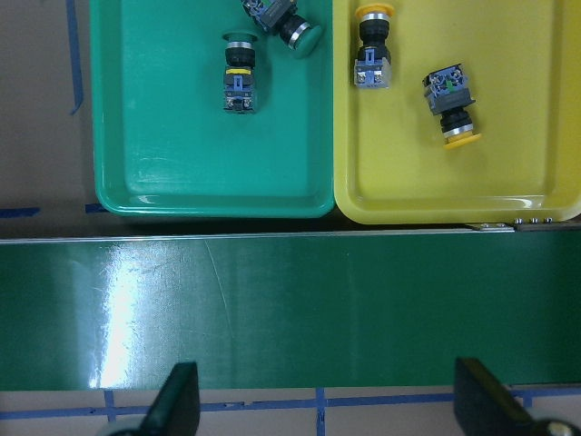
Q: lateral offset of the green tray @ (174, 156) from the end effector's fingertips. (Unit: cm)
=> left by 13.9 cm
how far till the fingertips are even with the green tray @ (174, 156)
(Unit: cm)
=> 30.5 cm
